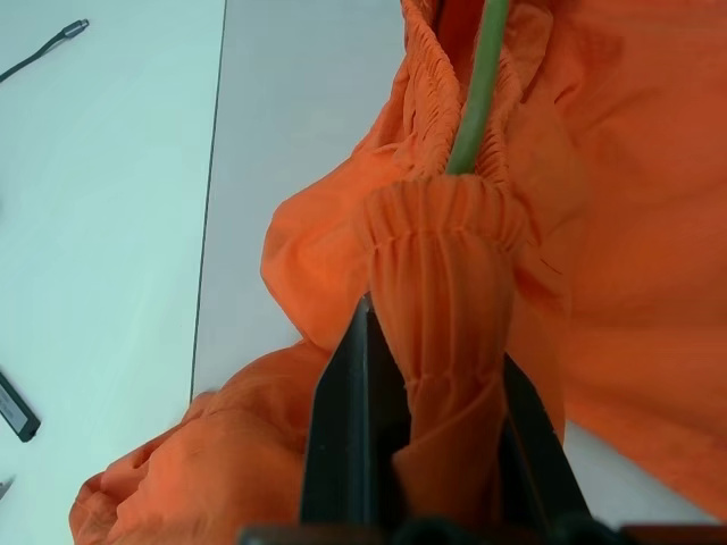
How much farther off is the spot at pixel <671, 458> than the spot at pixel <565, 474>? (in centimetres) Number only.

9.6

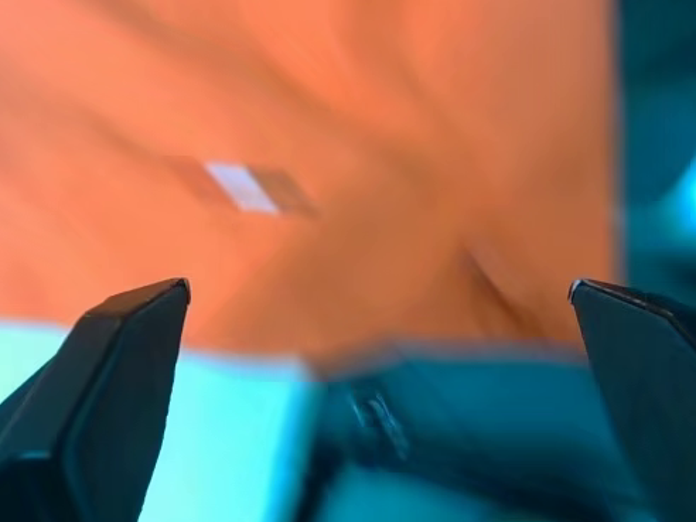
How much farther off is the spot at pixel <277, 195> than the spot at pixel <164, 314>? (in centimetres) Number only.

6.7

